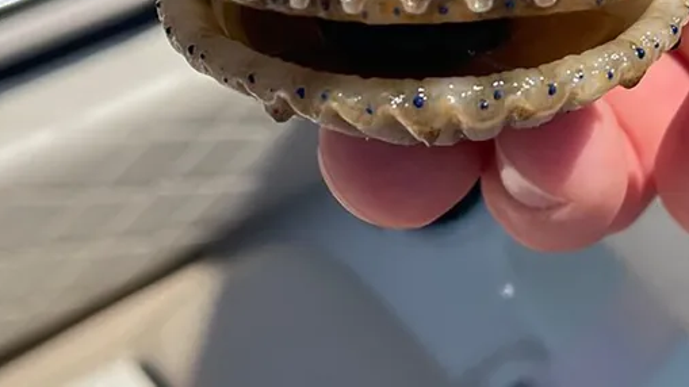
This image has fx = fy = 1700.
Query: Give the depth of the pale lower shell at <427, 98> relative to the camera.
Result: 0.181 m
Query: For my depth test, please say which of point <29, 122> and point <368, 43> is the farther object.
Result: point <29, 122>
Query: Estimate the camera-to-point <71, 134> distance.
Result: 0.268 m
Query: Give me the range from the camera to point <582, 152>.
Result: 0.240 m
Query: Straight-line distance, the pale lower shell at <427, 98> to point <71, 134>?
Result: 0.106 m
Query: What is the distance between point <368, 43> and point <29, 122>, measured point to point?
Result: 0.088 m
